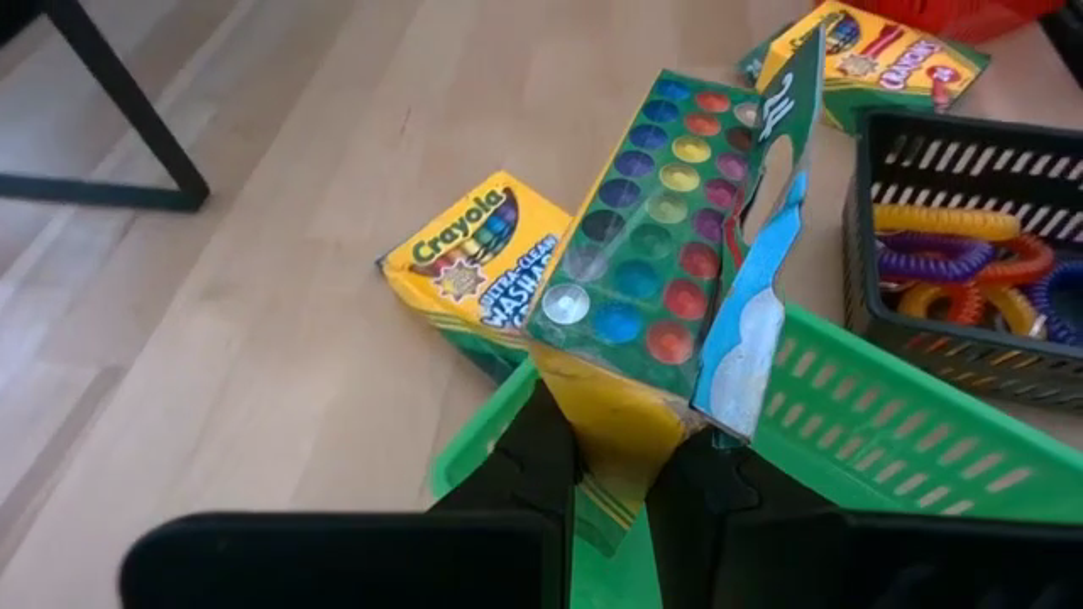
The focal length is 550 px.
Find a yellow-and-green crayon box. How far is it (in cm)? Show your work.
Position in the image: (464, 269)
Opposite edges: (437, 325), (547, 199)
Apparent size = √((547 − 437)² + (325 − 199)²) = 167 px
Real size ≈ 8.0 cm
Depth = focal length × real size / apparent size = 550 × 8.0 / 167 = 26.3 cm
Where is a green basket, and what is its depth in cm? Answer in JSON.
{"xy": [874, 432], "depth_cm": 19.4}
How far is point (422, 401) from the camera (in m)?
0.235
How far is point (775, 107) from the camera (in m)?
0.098
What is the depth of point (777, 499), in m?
0.062
